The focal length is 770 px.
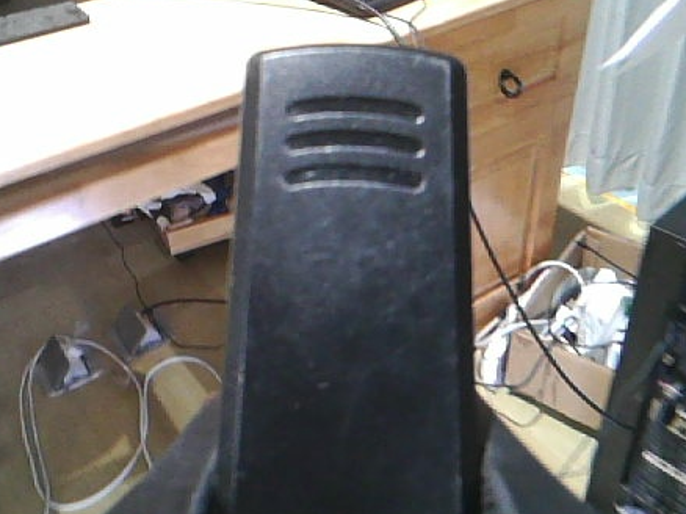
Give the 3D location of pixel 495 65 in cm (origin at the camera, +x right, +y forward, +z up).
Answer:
(23.9, 120.6, 30.1)

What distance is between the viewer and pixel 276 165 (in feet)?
0.37

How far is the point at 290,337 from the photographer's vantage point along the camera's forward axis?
0.336 ft

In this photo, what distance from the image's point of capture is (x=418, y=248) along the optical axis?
0.356 ft

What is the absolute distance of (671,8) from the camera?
33.6cm

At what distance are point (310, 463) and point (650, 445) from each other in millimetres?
1118

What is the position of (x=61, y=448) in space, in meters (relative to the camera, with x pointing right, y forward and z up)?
(-0.524, 1.447, -0.358)

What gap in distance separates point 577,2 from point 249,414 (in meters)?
1.29

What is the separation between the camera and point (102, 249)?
1.92 metres

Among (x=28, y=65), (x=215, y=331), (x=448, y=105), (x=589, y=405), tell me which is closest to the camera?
(x=448, y=105)

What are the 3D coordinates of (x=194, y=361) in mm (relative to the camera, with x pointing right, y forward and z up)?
(-309, 1610, -218)

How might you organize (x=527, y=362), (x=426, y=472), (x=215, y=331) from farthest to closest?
(x=215, y=331), (x=527, y=362), (x=426, y=472)

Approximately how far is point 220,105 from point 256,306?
2.770ft

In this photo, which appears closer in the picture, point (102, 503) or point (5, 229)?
point (5, 229)

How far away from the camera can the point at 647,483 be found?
3.736 feet

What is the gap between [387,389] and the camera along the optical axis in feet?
0.33

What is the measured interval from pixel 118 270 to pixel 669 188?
1.33m

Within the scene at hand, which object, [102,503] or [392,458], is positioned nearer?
[392,458]

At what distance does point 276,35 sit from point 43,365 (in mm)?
953

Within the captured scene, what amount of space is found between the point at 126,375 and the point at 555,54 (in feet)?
3.39

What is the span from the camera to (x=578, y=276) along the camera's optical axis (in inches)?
61.24

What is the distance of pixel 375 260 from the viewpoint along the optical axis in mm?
108

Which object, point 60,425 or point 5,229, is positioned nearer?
point 5,229
